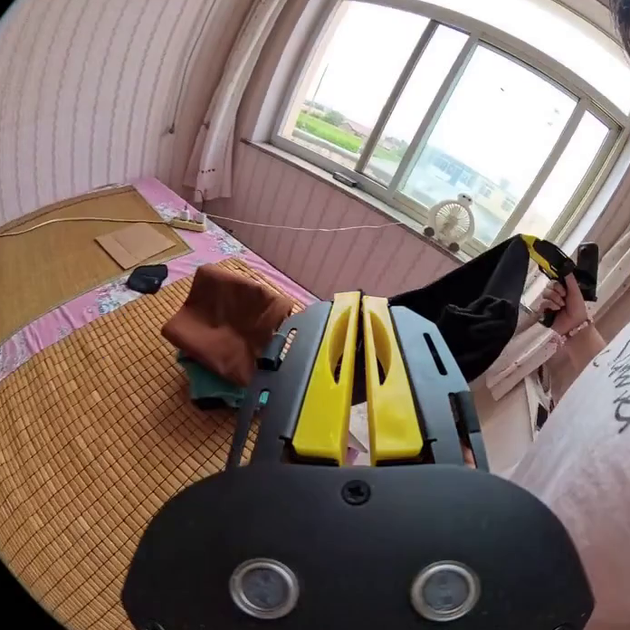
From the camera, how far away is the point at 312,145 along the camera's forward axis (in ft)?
5.52

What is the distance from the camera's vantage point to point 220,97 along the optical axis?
4.560ft

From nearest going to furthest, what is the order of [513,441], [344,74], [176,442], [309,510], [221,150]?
1. [309,510]
2. [176,442]
3. [513,441]
4. [344,74]
5. [221,150]

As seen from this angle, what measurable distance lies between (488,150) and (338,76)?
3.835 ft

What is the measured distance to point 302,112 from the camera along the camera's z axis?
5.180ft

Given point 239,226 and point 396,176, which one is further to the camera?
point 239,226

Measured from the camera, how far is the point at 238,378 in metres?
0.63

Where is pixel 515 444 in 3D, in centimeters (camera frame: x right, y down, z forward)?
(98.0, 70.5, 94.2)

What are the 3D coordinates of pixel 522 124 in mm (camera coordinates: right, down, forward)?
(1159, -1115, 871)

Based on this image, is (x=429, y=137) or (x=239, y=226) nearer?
(x=429, y=137)

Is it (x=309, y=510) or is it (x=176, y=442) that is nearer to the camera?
(x=309, y=510)

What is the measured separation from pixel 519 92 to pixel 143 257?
2.22 m

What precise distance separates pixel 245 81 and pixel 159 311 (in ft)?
5.62

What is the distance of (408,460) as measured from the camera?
0.06m

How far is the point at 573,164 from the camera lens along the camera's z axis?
2.636 ft

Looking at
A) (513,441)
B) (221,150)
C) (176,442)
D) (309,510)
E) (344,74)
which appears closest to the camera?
(309,510)

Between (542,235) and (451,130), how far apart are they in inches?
36.10

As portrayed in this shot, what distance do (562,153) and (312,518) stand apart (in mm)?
1877

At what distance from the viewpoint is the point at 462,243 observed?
1349 millimetres

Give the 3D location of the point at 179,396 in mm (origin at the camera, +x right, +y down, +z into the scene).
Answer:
(-417, 246, 714)

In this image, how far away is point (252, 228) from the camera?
2058 millimetres

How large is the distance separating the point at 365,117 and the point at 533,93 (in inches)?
43.94

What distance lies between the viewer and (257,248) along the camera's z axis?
6.947 ft
